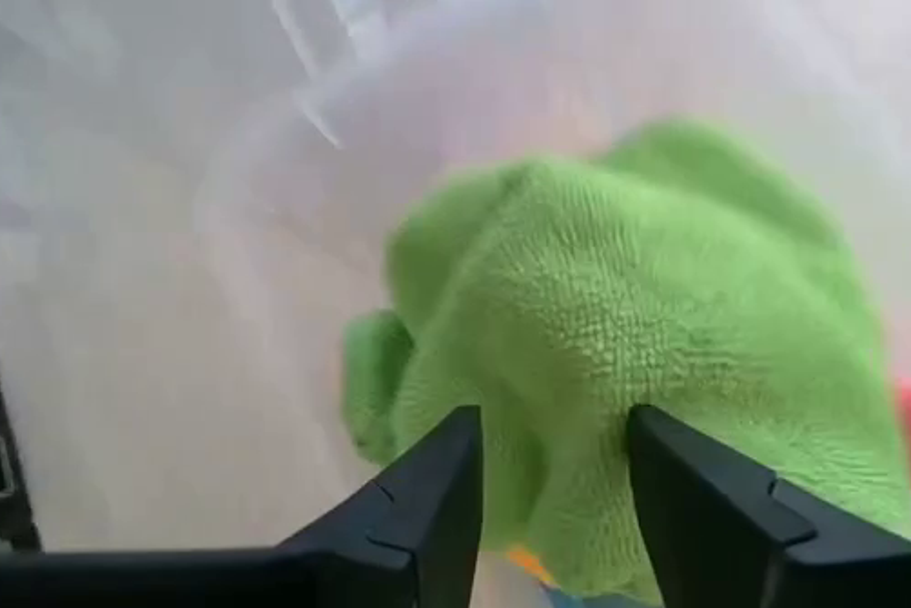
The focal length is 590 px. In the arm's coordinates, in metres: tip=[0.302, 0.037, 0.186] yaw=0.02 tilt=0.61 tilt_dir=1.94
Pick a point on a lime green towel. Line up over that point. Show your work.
Lime green towel: pixel (641, 293)
Spot straight below the gripper: (563, 429)
Offset right in the picture ~ 0.015 m
Offset up in the picture ~ 0.025 m
Picture right, in the arm's axes = (cos(yaw), sin(yaw)) = (cos(0.02), sin(0.02)) = (1.000, 0.020)
Picture up, in the arm's axes = (-sin(yaw), cos(yaw)) = (-0.020, 1.000)
Move = offset right * picture right + offset up * picture up = 0.015 * (1.000, 0.020) + 0.025 * (-0.020, 1.000) = (0.014, 0.025) m
Goal = tip + move = (0.302, 0.037) + (0.014, 0.025) = (0.316, 0.062) m
Length of the move = sqrt(0.014**2 + 0.025**2) = 0.029 m
Lined up before the move (within 0.02 m)? 0.029 >= 0.02, so no
